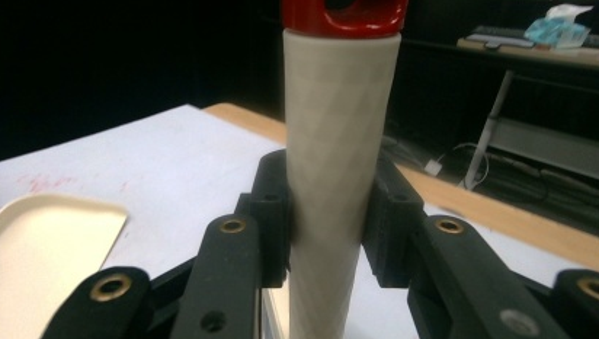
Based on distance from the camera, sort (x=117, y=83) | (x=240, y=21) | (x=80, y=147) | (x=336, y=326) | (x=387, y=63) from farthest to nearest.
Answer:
1. (x=240, y=21)
2. (x=117, y=83)
3. (x=80, y=147)
4. (x=336, y=326)
5. (x=387, y=63)

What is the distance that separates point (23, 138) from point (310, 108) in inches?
48.91

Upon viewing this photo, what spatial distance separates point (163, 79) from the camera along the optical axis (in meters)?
1.30

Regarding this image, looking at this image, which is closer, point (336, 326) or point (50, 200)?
point (336, 326)

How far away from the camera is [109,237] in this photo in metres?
0.34

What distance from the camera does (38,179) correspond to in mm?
431

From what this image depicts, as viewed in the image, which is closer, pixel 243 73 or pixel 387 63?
pixel 387 63

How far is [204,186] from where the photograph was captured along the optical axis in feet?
1.39

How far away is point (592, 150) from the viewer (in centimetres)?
126.7

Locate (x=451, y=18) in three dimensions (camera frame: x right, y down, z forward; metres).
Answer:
(0.740, -0.737, 1.527)

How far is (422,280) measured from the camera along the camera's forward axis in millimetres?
72

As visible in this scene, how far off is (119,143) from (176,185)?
178 millimetres

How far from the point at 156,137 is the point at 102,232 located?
23.4cm

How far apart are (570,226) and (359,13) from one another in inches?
70.91

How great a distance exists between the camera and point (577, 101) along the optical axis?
1.23 meters

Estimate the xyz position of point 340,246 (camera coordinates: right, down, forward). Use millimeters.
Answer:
(12, 22, 89)

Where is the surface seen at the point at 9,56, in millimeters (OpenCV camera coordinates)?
(-821, -322, 883)

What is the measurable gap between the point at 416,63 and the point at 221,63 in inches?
40.55

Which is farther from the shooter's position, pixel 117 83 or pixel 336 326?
pixel 117 83

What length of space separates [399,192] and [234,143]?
0.47m

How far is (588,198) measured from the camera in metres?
1.52

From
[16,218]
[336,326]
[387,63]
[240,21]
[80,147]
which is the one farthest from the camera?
[240,21]

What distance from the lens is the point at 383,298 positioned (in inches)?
11.30
